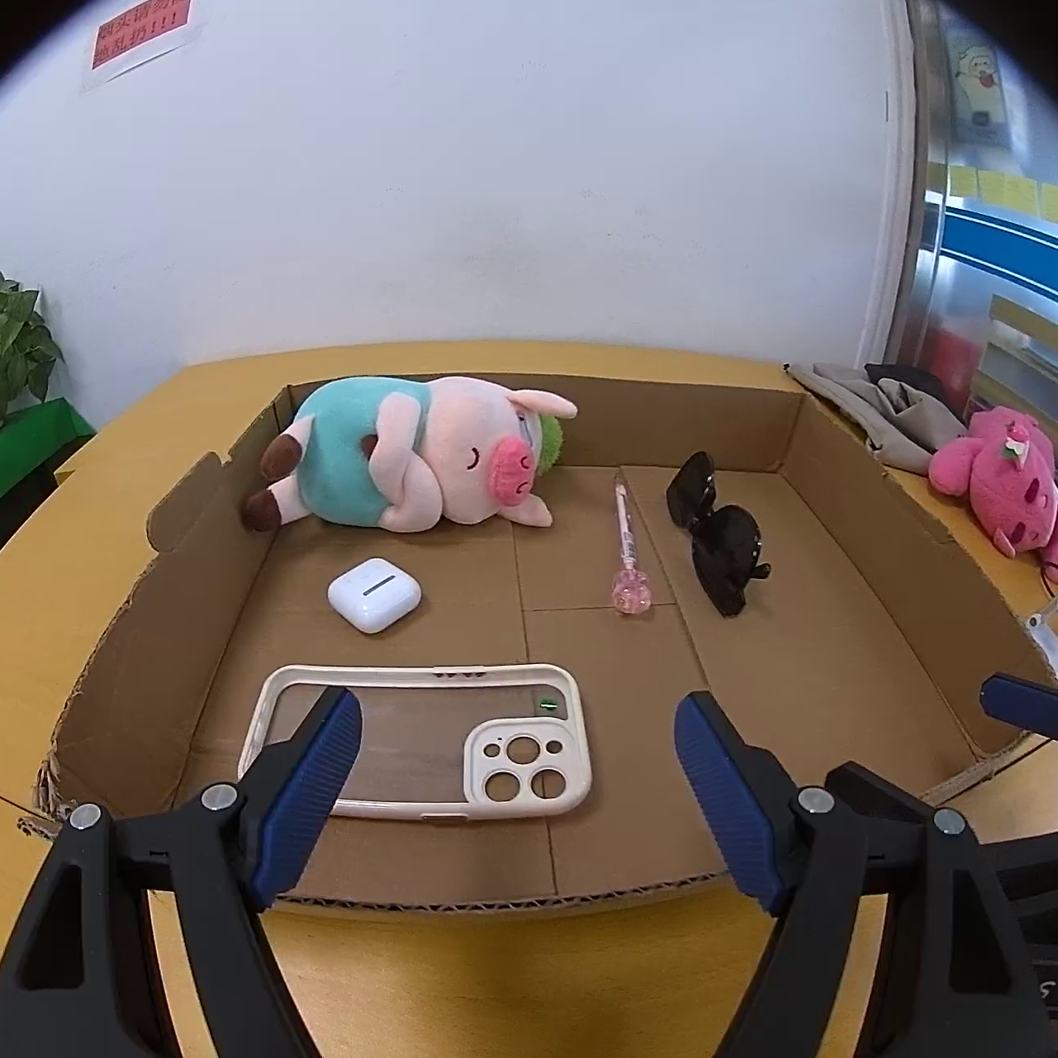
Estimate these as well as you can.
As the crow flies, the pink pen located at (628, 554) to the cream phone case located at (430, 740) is 165 mm.
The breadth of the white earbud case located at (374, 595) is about 41 mm.
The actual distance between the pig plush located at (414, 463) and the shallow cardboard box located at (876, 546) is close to 321 mm.
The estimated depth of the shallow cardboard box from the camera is 298 mm.
